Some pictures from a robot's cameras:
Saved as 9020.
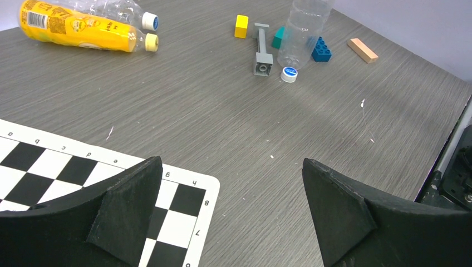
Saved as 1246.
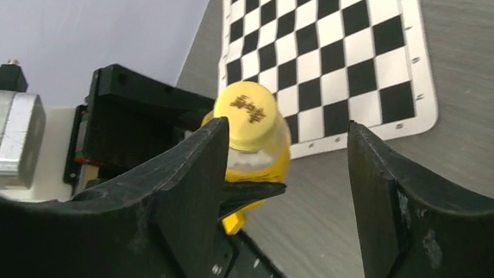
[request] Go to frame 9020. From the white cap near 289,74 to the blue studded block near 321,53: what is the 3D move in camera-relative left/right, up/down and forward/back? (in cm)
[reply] Right by 8.1cm, up by 5.9cm, forward by 4.9cm.
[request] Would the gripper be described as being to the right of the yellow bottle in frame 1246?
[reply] Yes.
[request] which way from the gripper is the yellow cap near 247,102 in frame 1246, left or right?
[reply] Left.
